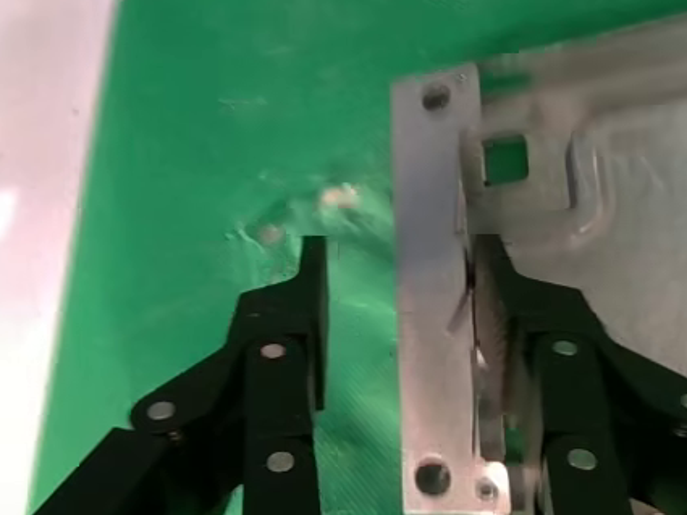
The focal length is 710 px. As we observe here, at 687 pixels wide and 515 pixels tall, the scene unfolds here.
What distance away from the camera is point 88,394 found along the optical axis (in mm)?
226

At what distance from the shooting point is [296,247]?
207 millimetres

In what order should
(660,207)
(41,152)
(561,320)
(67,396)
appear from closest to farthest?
(561,320) < (660,207) < (67,396) < (41,152)

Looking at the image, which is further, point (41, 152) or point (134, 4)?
point (41, 152)

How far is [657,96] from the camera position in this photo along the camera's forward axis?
0.177m

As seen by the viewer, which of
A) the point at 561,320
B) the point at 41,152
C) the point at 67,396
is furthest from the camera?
the point at 41,152

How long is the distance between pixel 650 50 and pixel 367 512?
0.460 feet

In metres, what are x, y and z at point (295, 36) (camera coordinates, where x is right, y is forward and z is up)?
(-0.016, 0.226, 0.072)

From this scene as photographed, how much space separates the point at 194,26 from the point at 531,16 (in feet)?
0.384

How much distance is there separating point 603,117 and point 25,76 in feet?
1.273

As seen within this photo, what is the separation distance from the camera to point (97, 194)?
0.244 m

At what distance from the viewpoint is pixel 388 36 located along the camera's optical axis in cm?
21.1

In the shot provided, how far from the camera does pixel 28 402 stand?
1.189ft

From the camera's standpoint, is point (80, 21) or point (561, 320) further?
point (80, 21)

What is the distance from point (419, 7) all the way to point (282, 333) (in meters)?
0.127

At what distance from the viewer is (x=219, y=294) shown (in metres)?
0.214

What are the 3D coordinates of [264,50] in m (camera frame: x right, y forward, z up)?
(-0.026, 0.229, 0.068)

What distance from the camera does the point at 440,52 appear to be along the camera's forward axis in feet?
0.665

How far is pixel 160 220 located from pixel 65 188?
0.200m

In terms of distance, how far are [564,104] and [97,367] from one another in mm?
163

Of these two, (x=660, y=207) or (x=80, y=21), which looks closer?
(x=660, y=207)

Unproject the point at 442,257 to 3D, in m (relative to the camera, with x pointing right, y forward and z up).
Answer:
(0.023, 0.164, 0.000)

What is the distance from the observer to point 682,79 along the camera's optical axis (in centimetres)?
17.4
